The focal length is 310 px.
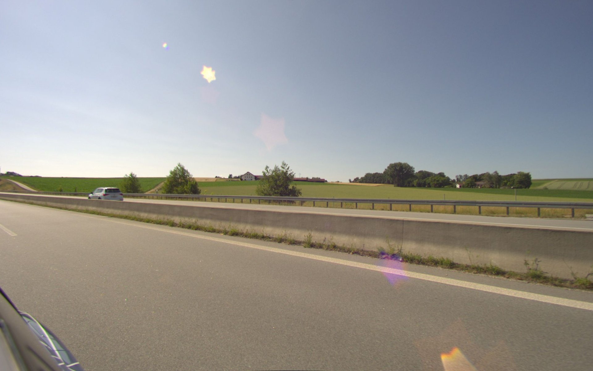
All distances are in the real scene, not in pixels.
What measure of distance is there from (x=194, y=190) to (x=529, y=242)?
4509 centimetres

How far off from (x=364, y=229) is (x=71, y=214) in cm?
1880

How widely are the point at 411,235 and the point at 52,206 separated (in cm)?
2958

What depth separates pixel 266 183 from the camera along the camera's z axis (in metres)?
35.4

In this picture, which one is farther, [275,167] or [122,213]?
[275,167]

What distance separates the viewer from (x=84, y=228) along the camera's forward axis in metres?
11.6

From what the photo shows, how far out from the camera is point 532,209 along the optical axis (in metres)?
18.0

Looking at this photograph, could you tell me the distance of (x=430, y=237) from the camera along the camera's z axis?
6036 millimetres

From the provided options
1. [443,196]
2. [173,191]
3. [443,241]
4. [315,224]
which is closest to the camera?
[443,241]

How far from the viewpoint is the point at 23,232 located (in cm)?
1077

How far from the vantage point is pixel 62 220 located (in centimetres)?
1453

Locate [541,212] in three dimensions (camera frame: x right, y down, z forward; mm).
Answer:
(14394, 1576, 17779)

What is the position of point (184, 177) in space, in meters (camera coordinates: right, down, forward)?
(-16.59, -1.02, 47.63)

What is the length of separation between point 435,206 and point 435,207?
0.12m

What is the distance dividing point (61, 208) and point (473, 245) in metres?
26.7

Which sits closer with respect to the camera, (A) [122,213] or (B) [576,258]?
(B) [576,258]

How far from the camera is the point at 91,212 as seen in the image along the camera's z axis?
60.6 ft

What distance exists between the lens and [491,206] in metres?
17.3

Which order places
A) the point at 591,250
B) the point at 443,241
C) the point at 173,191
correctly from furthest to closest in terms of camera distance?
1. the point at 173,191
2. the point at 443,241
3. the point at 591,250

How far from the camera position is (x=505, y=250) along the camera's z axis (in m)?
5.21

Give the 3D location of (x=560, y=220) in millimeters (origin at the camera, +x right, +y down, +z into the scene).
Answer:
(12460, 1640, 14315)

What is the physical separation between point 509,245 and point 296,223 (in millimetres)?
4696

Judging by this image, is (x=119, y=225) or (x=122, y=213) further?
(x=122, y=213)
